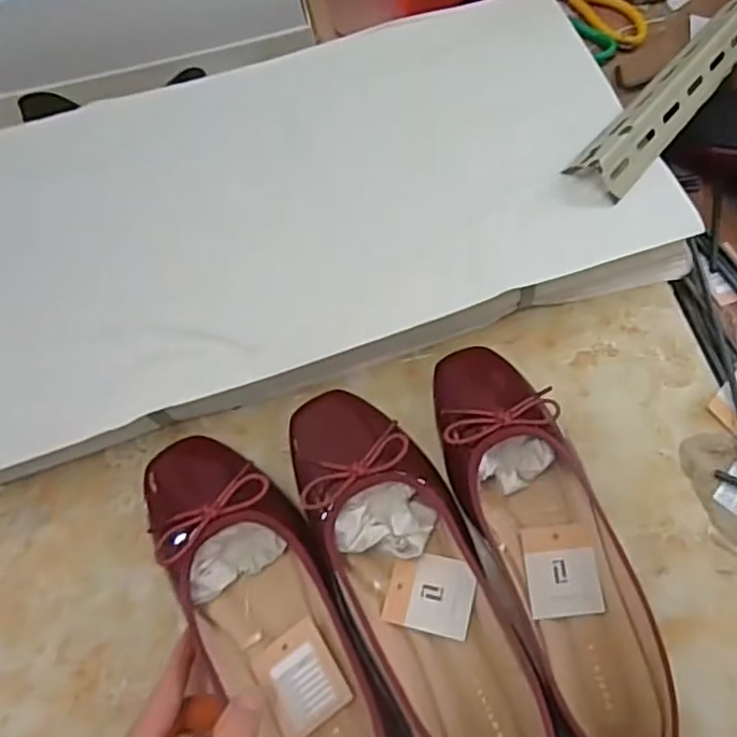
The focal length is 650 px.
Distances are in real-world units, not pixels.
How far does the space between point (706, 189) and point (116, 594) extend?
52.9cm

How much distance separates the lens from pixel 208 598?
0.414 meters

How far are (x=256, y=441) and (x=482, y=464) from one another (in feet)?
0.545

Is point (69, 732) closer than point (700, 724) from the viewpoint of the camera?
No

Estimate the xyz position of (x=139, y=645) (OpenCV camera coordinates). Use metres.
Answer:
(-0.137, 0.166, 0.435)

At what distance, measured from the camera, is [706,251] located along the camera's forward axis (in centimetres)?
46.6

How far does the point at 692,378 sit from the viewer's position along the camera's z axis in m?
0.439

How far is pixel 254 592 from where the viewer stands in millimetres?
421

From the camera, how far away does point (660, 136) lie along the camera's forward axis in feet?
1.448

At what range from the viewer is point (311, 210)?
1.625ft

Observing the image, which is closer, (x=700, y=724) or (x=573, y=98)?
(x=700, y=724)

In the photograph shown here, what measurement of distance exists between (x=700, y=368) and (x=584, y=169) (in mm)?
166

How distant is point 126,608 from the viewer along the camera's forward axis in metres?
0.444

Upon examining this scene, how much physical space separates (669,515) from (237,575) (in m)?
0.276

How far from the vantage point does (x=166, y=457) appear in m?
0.442

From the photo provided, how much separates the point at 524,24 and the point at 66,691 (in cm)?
55.8

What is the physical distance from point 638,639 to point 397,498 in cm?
16.3

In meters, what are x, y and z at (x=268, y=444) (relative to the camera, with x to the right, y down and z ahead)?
(-0.068, 0.051, 0.474)

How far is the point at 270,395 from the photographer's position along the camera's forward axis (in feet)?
1.564

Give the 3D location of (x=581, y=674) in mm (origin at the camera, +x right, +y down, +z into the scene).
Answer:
(124, 174, 380)
